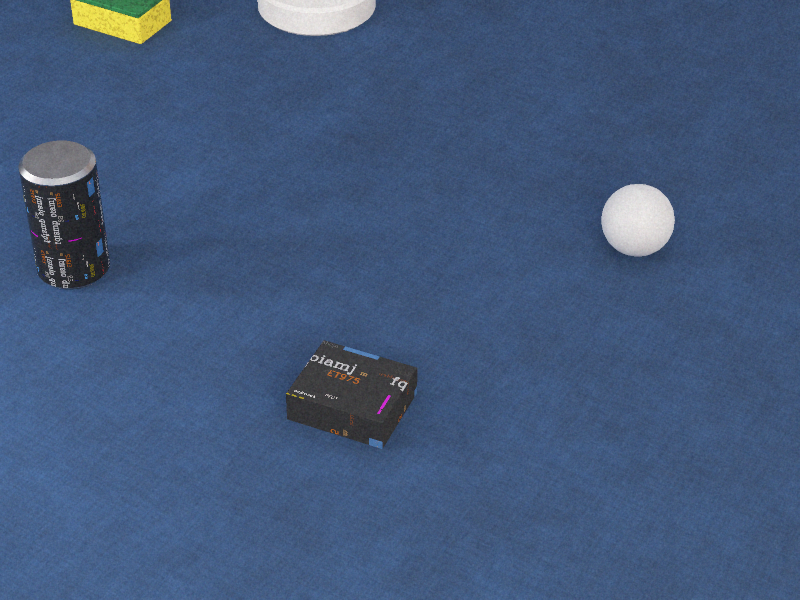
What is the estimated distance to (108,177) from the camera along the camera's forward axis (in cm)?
155.4

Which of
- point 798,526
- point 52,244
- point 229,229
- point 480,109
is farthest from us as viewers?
point 480,109

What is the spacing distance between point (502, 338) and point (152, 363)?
0.992ft

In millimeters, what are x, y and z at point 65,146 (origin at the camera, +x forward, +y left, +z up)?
(1380, 293, 134)

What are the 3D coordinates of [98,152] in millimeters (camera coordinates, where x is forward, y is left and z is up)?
(1587, 303, 148)

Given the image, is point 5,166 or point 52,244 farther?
point 5,166

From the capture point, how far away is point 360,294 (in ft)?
4.654

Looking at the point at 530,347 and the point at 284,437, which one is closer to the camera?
the point at 284,437

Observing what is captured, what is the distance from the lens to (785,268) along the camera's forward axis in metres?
1.452

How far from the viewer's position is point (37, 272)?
1428 mm

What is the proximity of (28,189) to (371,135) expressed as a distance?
0.396m

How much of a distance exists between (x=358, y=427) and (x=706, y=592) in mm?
301

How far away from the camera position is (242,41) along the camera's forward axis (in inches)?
69.13

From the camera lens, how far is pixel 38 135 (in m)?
1.610

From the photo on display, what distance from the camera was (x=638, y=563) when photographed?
1179 millimetres

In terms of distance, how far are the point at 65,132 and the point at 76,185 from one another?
0.281 m

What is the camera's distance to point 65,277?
140.7cm
